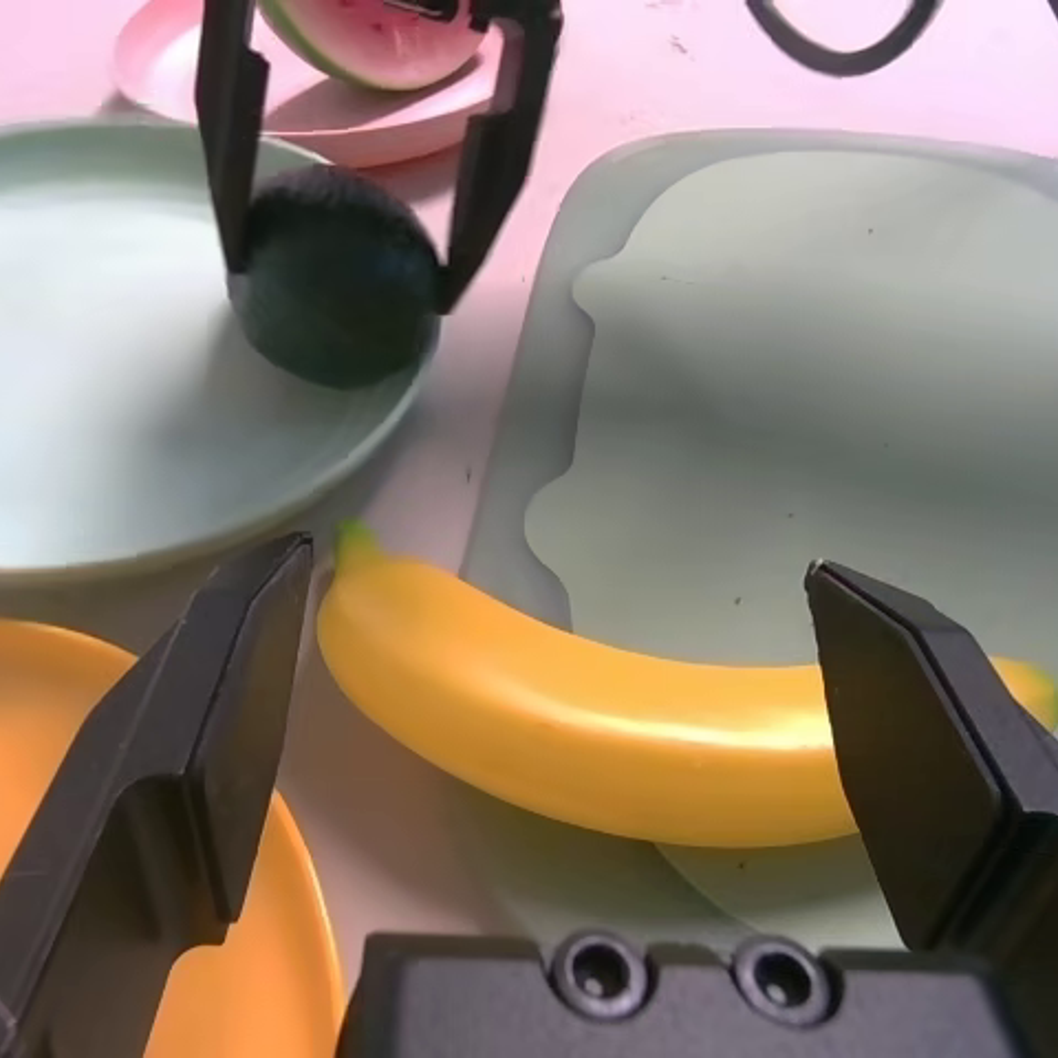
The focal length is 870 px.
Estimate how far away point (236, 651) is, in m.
0.093
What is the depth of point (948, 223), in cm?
30.1
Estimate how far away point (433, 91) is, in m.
0.375
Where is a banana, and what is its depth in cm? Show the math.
Location: (666, 728)
Endpoints: (555, 816), (608, 646)
Size in the image = sqrt((608 - 555)^2 + (816 - 646)^2) = 178 px
True size ≈ 3.3 cm
Depth = focal length * true size / size in the image = 870 * 3.3 / 178 = 16.1 cm
